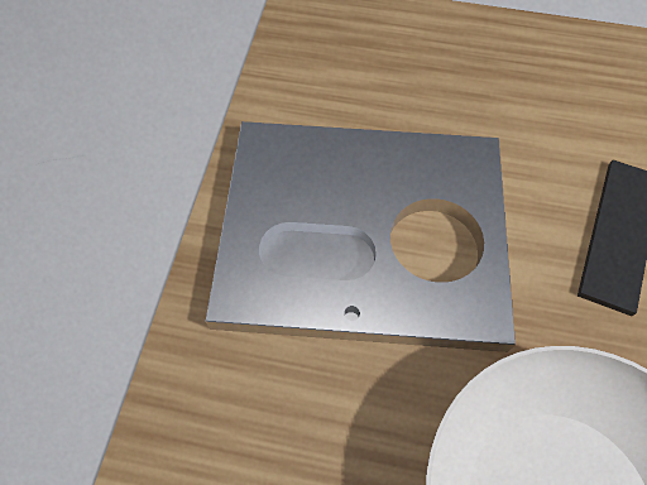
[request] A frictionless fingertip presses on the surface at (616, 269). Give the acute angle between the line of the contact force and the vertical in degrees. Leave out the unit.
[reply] 0
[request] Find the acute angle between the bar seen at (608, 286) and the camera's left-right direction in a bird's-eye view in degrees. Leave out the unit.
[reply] 67
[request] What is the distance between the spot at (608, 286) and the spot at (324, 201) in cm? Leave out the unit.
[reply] 15.8
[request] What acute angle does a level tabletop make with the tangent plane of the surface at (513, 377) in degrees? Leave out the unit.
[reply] 56
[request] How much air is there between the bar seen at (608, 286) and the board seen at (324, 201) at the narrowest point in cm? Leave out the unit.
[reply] 3.9
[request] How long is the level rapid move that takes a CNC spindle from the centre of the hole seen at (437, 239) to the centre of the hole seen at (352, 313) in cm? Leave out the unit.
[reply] 6.3
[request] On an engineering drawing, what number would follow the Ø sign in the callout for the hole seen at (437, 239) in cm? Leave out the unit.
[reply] 5.0
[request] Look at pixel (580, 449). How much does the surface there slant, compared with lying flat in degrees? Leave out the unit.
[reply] 0
